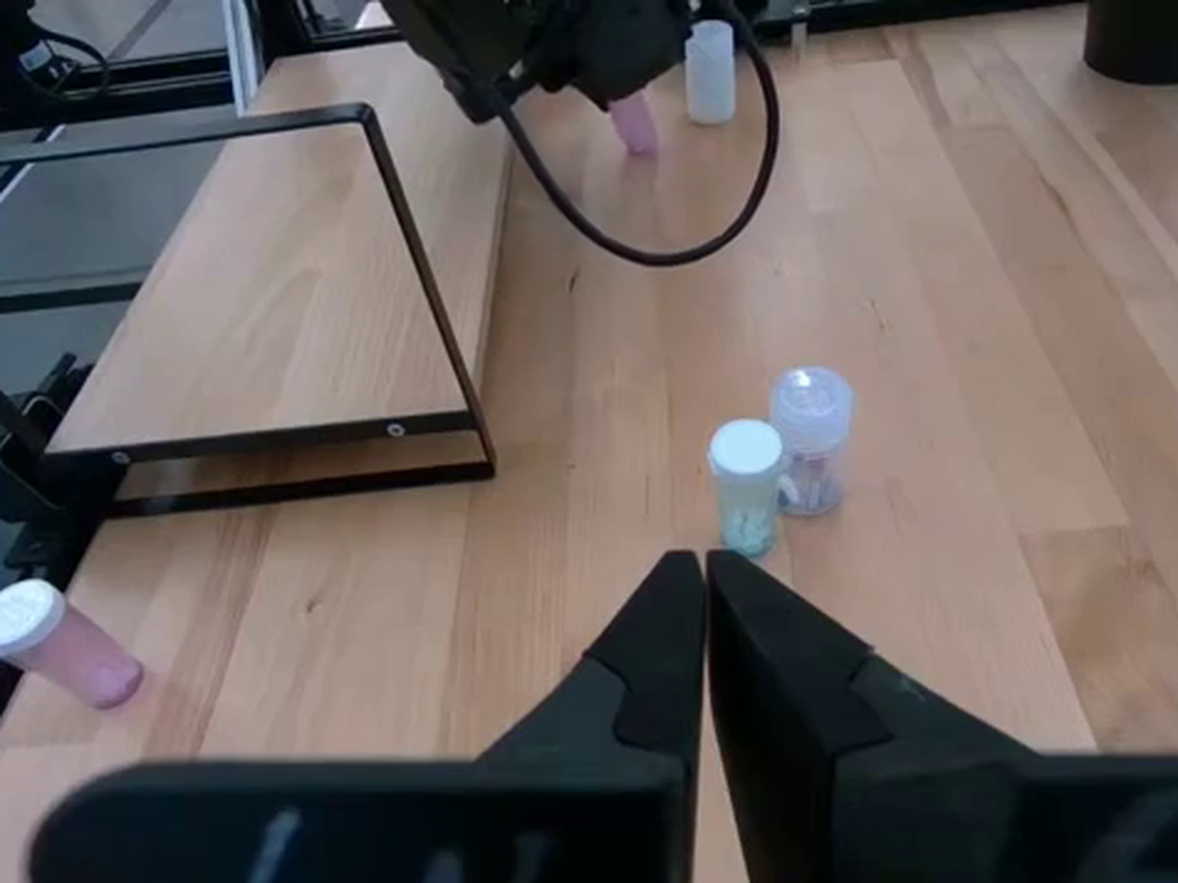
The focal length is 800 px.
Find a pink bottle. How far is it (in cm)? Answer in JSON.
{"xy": [38, 631], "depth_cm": 28.4}
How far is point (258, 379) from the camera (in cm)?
37.9
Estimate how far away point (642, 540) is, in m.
0.350
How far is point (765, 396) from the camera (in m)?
0.397
